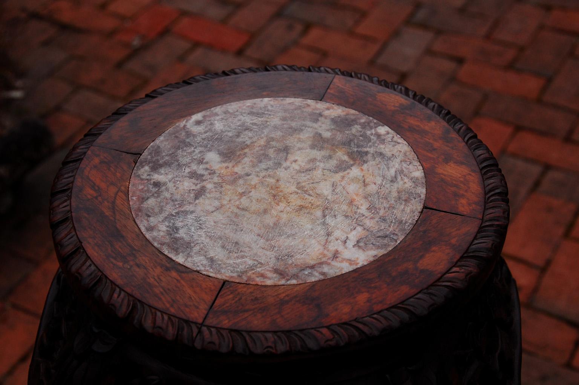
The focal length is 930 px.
- real-world larger the red brick seen at (529, 114)/the carved rope-twist edge: The carved rope-twist edge.
- the rose-colored marble slab vs the round wooden table top (larger): The round wooden table top.
- depth to the carved rope-twist edge: 798 mm.
- more remote of the rose-colored marble slab and the red brick seen at (529, 114): The red brick.
- depth reading for the dark wood base: 846 mm.
